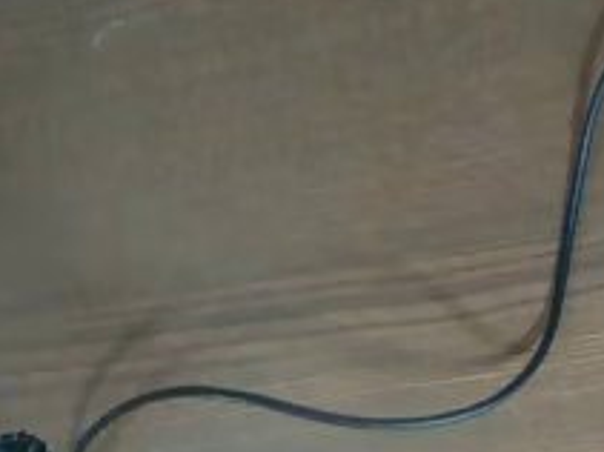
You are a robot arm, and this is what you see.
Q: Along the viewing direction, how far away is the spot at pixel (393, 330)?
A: About 425 millimeters
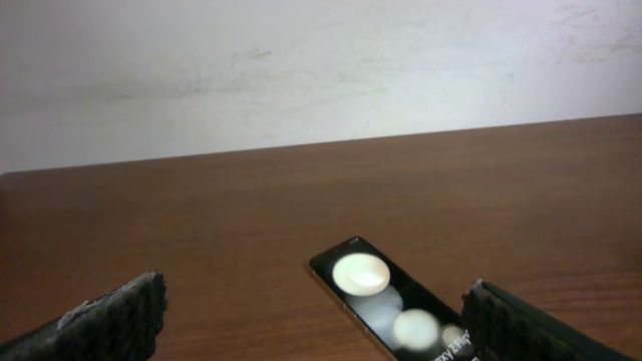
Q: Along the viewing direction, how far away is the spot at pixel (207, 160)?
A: About 589 millimeters
